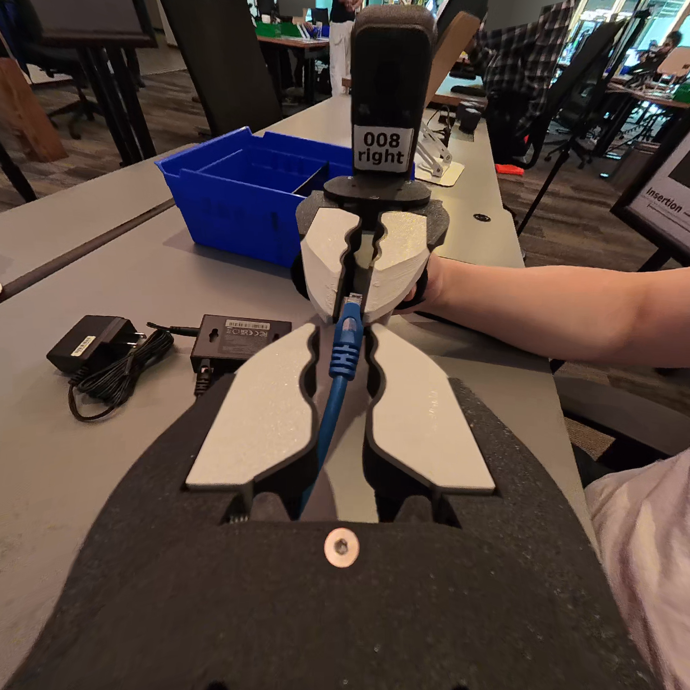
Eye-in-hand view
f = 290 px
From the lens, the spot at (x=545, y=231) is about 2.3 metres away.
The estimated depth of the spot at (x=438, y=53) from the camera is 0.6 metres.
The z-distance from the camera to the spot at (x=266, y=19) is 3.3 metres.
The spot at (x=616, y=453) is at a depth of 0.5 metres.
